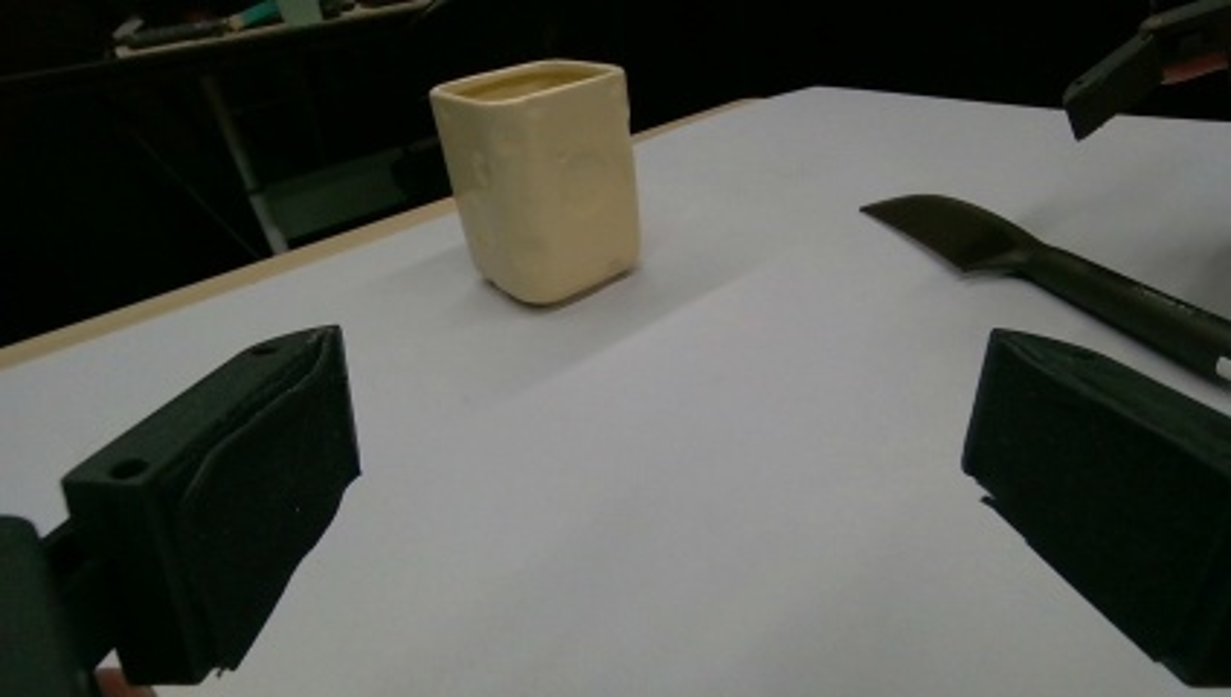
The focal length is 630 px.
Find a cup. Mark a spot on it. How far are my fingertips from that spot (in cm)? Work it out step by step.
Where the fingertips would meet: at (671, 360), depth ≈ 11.2 cm
Cup: at (544, 175), depth ≈ 30.2 cm
Ahead = object depth - fingertip depth = 30.2 - 11.2 = 19.0 cm
Right of the fingertips ≈ -4.4 cm
Down from the fingertips ≈ -8.5 cm
Distance = sqrt(ahead^2 + right^2 + down^2) = sqrt(19.0^2 + (-4.4)^2 + (-8.5)^2) = 21.3 cm
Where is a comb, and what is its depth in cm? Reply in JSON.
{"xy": [1046, 268], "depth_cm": 30.0}
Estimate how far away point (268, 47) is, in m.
0.99
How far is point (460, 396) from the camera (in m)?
0.29
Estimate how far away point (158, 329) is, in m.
0.38
